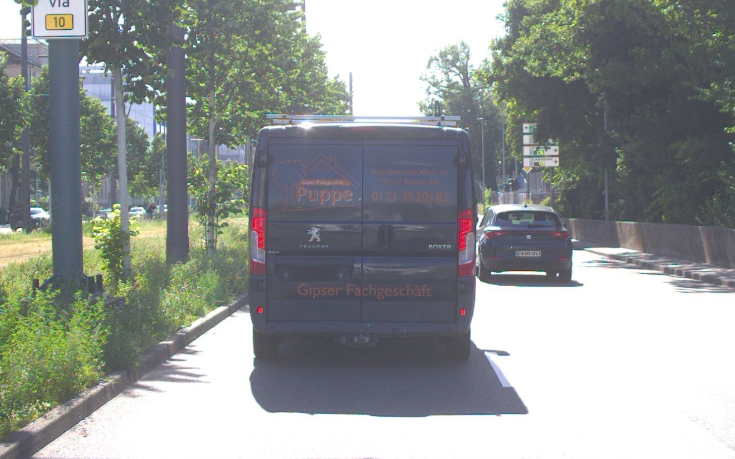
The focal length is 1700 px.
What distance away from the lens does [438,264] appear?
1429 cm

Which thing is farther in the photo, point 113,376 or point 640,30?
point 640,30

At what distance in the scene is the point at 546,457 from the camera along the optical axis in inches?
389

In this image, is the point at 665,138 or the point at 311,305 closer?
the point at 311,305

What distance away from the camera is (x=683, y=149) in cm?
4760

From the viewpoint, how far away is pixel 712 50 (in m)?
43.2

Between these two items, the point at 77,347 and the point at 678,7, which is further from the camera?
the point at 678,7

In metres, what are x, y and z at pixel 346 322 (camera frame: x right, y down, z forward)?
(-0.18, 0.79, 14.45)

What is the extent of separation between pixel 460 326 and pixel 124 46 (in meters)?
9.70

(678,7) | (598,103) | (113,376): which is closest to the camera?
(113,376)

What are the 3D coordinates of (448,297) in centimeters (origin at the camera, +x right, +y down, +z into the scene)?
(69, 58, 1449)

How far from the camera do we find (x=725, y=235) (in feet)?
122

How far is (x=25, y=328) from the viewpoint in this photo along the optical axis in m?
12.1

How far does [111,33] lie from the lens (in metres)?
22.6

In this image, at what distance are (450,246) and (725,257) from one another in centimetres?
2417

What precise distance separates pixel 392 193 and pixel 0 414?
561 cm

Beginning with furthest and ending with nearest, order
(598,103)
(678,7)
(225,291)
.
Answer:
(598,103) → (678,7) → (225,291)

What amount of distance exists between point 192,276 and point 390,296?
26.0 ft

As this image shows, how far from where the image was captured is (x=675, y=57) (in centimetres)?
4994

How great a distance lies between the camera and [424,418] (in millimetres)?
11669

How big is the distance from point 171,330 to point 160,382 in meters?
3.10

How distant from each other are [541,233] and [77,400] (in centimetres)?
1996

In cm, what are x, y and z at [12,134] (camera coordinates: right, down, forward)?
(-1319, -349, 6319)
